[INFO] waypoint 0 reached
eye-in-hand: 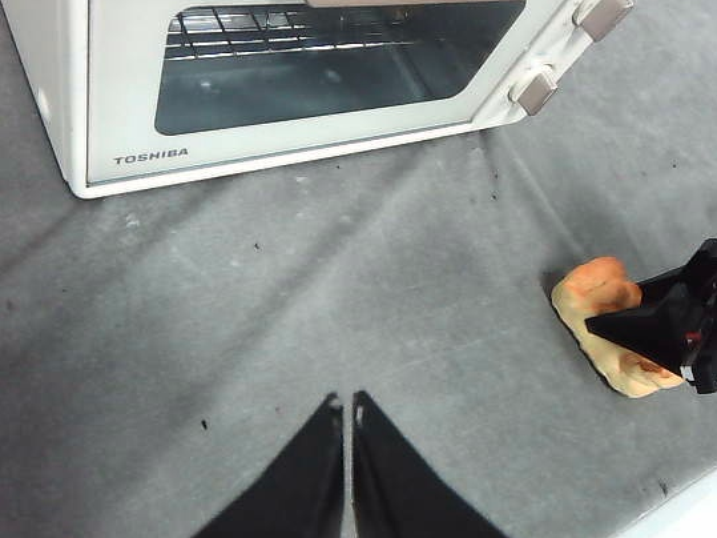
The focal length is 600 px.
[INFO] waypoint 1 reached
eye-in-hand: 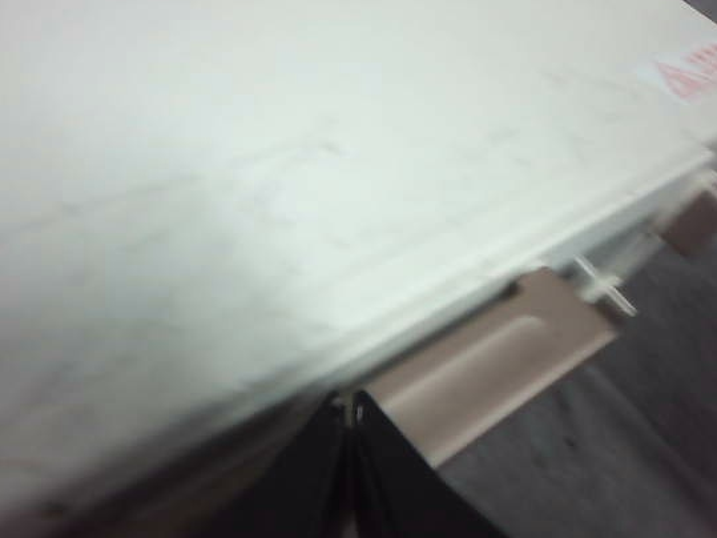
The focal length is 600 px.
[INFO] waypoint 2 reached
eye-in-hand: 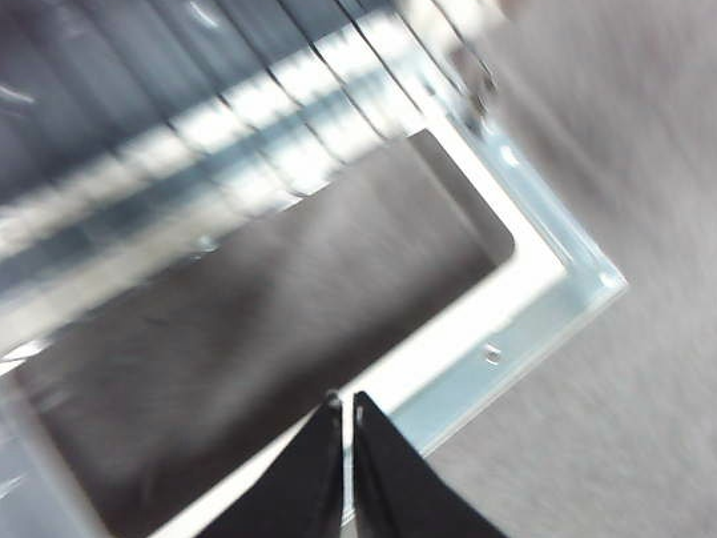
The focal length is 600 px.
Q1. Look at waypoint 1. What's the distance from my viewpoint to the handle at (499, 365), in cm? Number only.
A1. 14.3

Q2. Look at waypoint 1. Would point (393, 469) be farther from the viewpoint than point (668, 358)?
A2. no

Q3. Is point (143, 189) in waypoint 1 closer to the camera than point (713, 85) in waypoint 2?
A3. yes

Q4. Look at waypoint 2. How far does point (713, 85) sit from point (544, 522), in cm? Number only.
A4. 32.1

